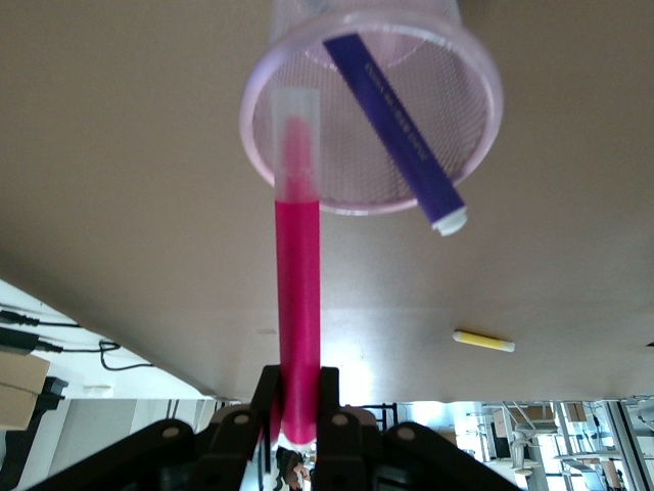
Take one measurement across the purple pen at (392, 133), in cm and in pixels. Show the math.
Actual size ≈ 1.3 cm
Endpoints: (381, 141), (413, 121)
Size in pixels = √((413 - 381)² + (141 - 121)²) = 38 px
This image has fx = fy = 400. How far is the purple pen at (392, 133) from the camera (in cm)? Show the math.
Distance = focal length × actual size / size in pixels = 400 × 1.3 / 38 = 13.7 cm
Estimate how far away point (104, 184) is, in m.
0.311
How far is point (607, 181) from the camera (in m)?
0.299
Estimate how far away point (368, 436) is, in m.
0.116
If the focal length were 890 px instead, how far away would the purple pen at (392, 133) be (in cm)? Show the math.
Distance = focal length × actual size / size in pixels = 890 × 1.3 / 38 = 30.4 cm
